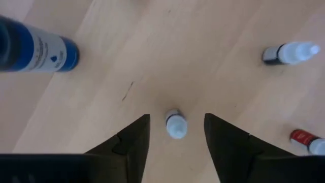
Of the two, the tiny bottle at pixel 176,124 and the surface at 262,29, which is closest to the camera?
the tiny bottle at pixel 176,124
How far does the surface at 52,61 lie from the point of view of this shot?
13.0 centimeters
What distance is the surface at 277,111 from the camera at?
17.0 centimeters
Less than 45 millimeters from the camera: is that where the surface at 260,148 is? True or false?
false
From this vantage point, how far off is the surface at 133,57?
16.3 centimeters
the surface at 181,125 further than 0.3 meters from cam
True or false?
false
